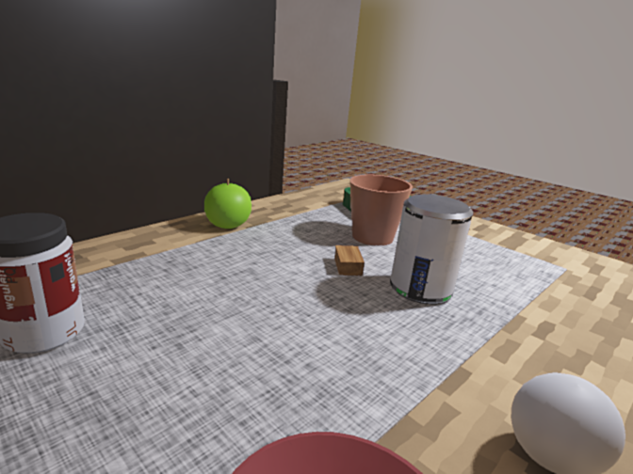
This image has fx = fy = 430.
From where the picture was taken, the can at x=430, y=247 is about 18.3 inches away.
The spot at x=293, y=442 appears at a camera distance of 11.0 inches.
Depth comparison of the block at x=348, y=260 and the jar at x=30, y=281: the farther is the block.
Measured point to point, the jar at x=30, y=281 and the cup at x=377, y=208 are 16.7 inches apart.
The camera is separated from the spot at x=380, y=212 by 23.8 inches.
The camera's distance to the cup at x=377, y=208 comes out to 23.7 inches.
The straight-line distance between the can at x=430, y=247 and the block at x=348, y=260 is 4.3 inches.
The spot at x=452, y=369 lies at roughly 15.6 inches from the camera.
